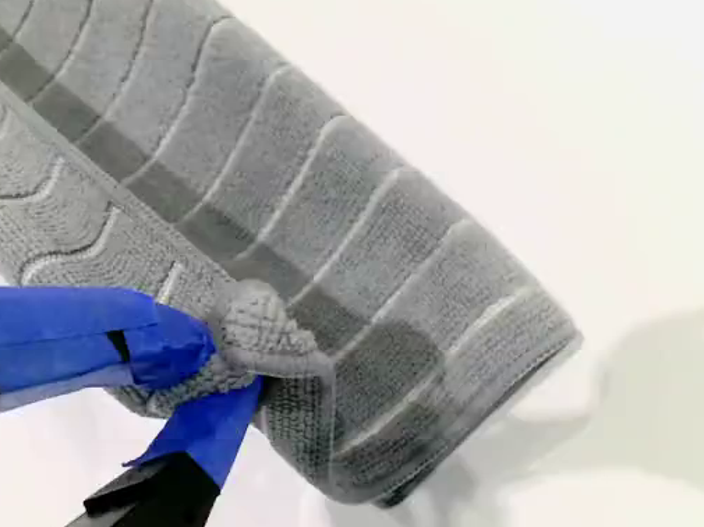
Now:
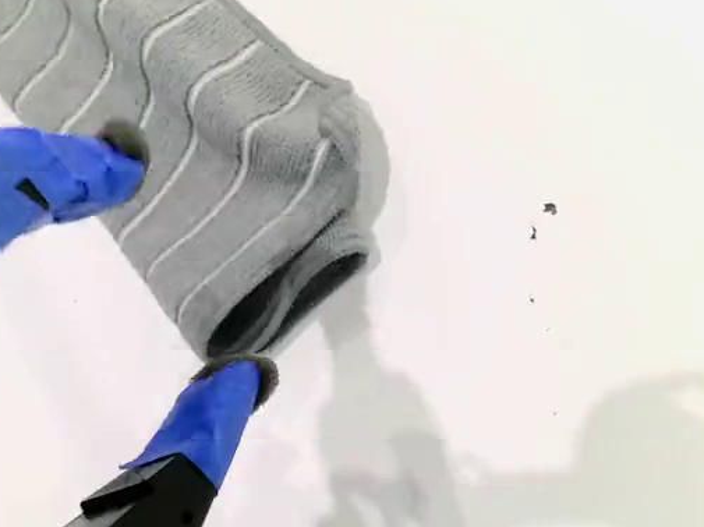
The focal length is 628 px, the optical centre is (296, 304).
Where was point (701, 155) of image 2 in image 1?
out of view
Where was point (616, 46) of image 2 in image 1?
out of view
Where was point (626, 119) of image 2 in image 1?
out of view
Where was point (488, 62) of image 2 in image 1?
[644, 181]
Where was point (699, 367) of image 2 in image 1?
out of view
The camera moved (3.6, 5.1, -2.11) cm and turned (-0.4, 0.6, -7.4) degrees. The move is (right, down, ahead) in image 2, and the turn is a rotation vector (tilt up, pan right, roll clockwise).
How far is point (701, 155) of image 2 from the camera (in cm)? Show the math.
In image 1: out of view, so can't triangulate
Depth ≈ 16.8 cm
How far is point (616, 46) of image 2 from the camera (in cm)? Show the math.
In image 1: out of view, so can't triangulate
Depth ≈ 17.3 cm
